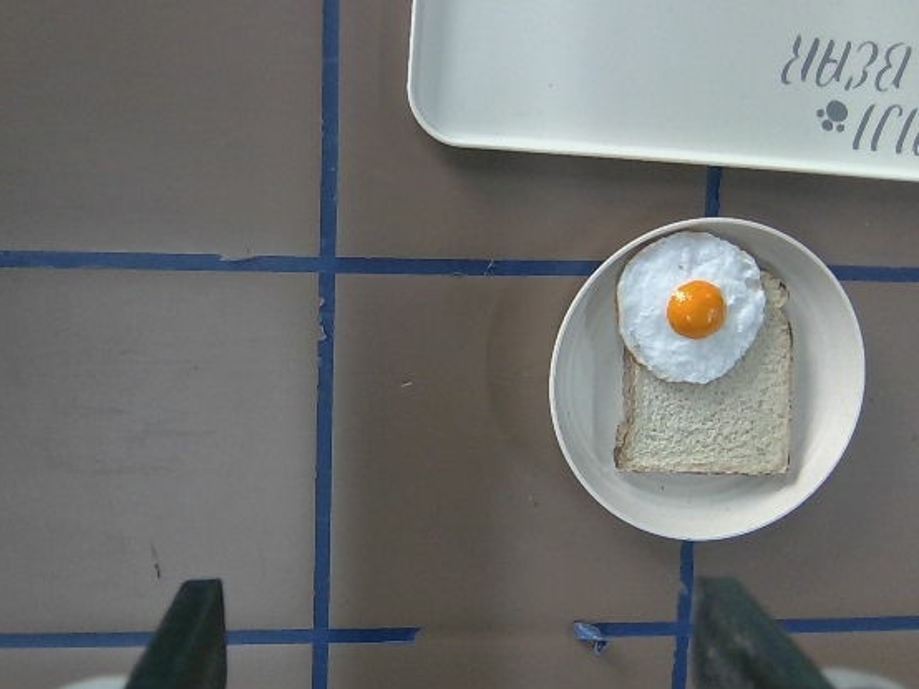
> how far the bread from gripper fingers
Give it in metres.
~0.372 meters.
